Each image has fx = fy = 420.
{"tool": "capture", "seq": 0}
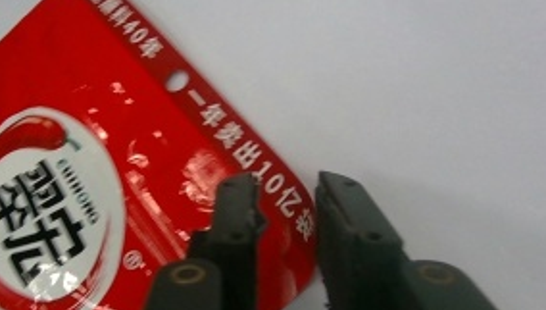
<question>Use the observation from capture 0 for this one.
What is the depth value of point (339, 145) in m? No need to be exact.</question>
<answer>0.12 m</answer>
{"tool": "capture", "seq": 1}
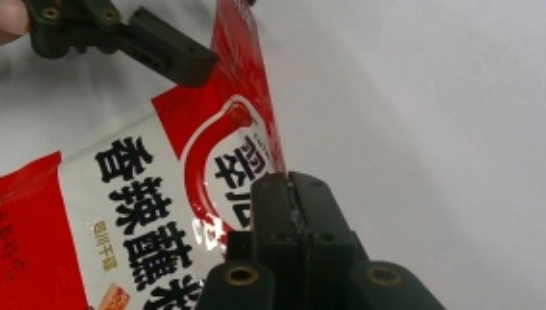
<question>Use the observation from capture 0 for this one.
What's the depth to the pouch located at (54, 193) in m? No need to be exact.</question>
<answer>0.14 m</answer>
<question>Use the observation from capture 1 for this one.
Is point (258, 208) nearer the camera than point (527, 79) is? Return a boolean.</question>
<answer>true</answer>
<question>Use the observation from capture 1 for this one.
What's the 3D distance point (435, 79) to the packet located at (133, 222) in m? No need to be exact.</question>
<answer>0.15 m</answer>
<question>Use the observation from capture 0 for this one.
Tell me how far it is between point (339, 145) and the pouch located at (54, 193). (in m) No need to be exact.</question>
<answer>0.10 m</answer>
